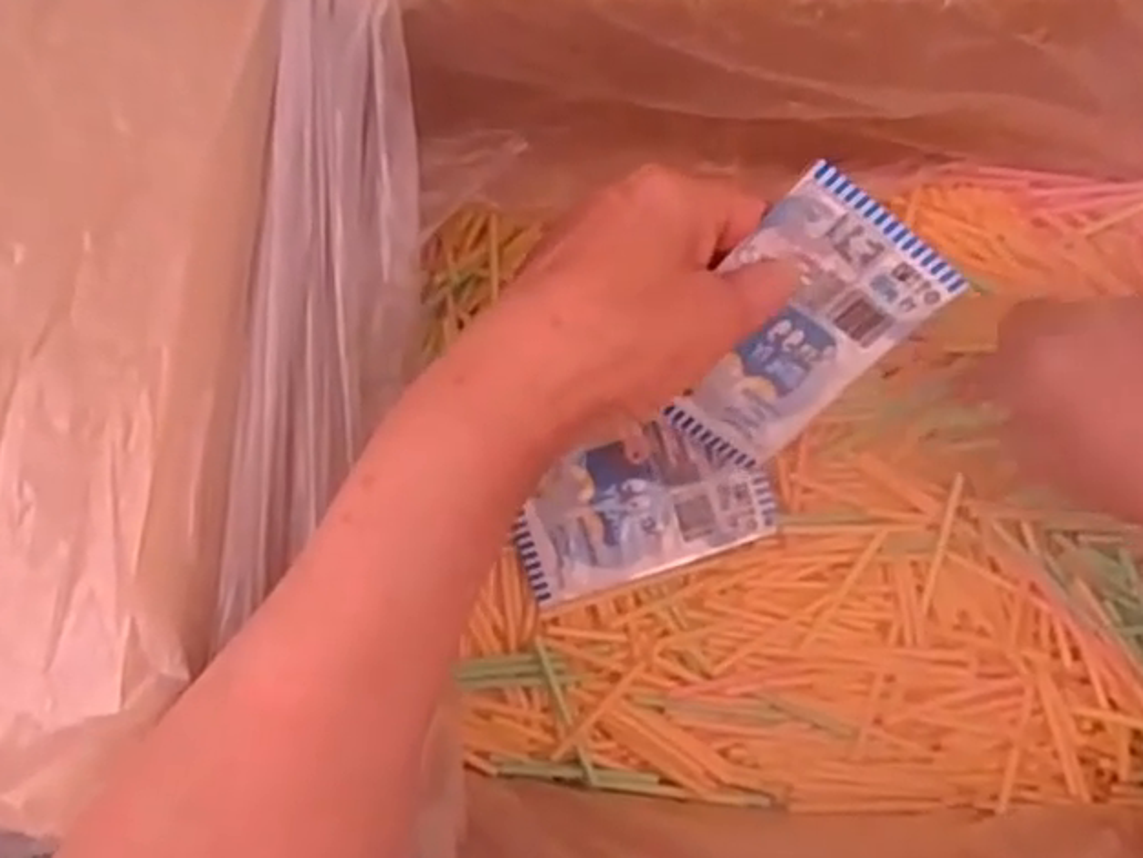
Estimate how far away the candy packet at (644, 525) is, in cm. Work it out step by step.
Endpoints: (518, 558), (764, 470)
True size ≈ 10.5 cm
Size in the image = √((764 − 518)² + (558 − 470)²) = 261 px
Focal length ≈ 1140 px
Distance = focal length × true size ÷ size in the image = 1140 × 10.5 ÷ 261 = 45.9 cm
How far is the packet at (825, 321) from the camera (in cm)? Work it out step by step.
Endpoints: (898, 217), (685, 432)
True size ≈ 10.2 cm
Size in the image = √((898 − 685)² + (432 − 217)²) = 303 px
Distance = focal length × true size ÷ size in the image = 1140 × 10.2 ÷ 303 = 38.4 cm
